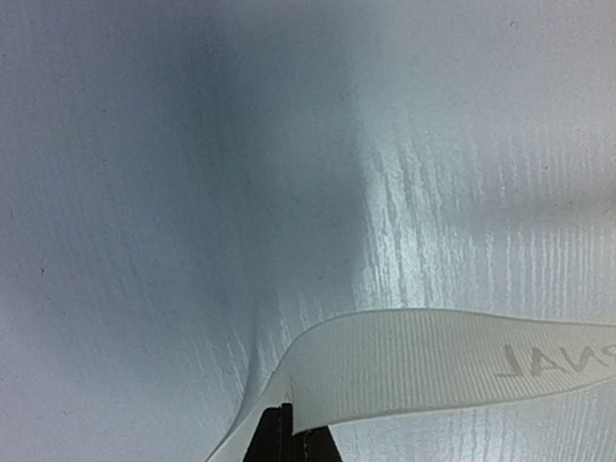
farther target (point column 567, row 363, point column 112, row 111) ... point column 567, row 363
range to point column 473, row 187 (centimeters) ... 11.1
d(point column 112, row 111, point column 141, row 109) (centimeters) ... 0.8
distance from camera to point column 62, row 448 (centimeters) ... 13.8
distance camera to point column 242, row 194 (centimeters) ... 10.9
depth reading for point column 102, row 346 (centimeters) ... 12.3
range to point column 141, row 109 (centimeters) ... 10.1
